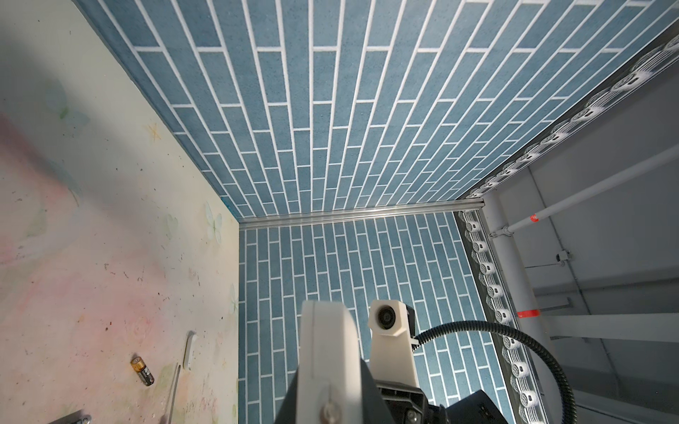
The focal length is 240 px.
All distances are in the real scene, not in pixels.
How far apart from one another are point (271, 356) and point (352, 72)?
2.455ft

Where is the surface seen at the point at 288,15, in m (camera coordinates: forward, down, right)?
(0.308, -0.263, -0.054)

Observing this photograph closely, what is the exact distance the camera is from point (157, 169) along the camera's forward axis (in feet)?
1.216

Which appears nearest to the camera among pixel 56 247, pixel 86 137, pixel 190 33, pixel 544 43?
pixel 56 247

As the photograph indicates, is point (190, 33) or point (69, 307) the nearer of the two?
point (69, 307)

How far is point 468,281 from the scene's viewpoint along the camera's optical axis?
0.859 m

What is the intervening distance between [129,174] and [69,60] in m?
0.116

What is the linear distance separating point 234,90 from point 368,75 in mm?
225

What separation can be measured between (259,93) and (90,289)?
34.4 centimetres

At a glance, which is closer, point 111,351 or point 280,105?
point 111,351

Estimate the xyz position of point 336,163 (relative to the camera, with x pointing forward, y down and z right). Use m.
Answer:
(0.614, -0.165, 0.015)

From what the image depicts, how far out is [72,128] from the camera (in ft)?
0.780

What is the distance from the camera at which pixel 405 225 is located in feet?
3.001

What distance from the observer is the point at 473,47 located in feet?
1.214

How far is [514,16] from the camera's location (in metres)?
0.335

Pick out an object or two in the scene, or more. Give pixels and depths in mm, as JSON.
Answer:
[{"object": "battery", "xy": [142, 371], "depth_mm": 296}]

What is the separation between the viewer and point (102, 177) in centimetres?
26.8

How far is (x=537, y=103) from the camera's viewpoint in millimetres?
486
